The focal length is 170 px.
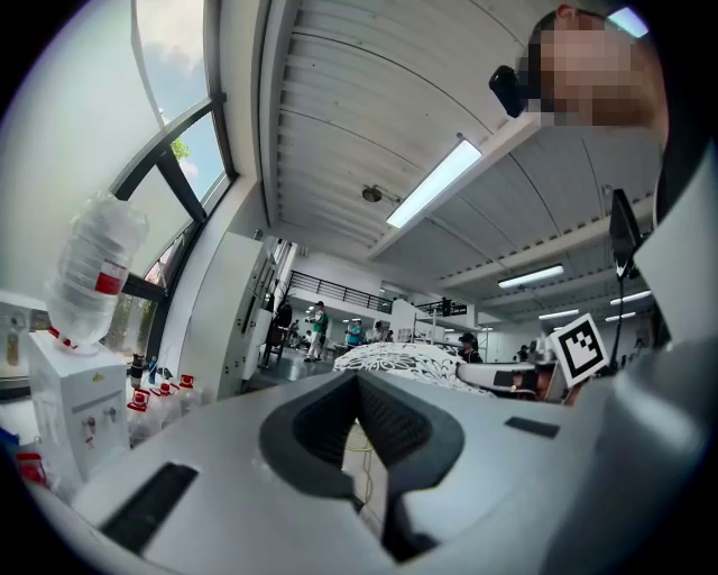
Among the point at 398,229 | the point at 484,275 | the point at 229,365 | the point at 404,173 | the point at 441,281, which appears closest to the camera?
the point at 229,365

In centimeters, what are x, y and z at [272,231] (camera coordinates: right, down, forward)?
(-149.4, -100.1, 270.5)

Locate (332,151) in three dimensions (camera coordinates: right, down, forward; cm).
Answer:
(-25.6, -141.5, 145.0)

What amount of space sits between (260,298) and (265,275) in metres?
0.290

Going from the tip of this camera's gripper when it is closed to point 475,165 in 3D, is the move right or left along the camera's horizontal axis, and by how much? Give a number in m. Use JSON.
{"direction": "right", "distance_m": 0.988}

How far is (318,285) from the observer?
17.003 ft

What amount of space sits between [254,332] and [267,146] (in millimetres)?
2156

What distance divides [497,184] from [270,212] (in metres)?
2.978

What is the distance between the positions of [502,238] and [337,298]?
4.349m

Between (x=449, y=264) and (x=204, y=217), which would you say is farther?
(x=449, y=264)

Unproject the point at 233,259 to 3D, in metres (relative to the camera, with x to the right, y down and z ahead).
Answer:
(-1.133, -0.268, 1.347)

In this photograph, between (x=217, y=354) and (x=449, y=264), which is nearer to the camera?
(x=217, y=354)

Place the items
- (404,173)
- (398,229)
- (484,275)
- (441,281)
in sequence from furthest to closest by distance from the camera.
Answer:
1. (441,281)
2. (484,275)
3. (398,229)
4. (404,173)

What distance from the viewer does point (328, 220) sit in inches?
102.78

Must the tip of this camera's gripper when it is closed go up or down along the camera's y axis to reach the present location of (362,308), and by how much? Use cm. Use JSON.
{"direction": "down", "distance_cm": 53.2}

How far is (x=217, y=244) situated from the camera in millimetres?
1306

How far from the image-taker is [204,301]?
46.49 inches

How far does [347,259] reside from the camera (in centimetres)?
320.0

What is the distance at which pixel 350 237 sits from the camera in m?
2.967

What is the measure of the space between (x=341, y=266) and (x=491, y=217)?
4261 millimetres

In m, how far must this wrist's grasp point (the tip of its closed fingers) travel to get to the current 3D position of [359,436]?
2.352

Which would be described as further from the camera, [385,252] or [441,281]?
[441,281]

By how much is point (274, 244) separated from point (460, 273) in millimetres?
4054

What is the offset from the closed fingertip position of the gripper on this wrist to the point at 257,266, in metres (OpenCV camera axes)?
(-0.987, -0.273, 1.406)

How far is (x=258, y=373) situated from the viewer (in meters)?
2.297

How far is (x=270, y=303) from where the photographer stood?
2760 mm

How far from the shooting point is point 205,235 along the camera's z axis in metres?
1.272
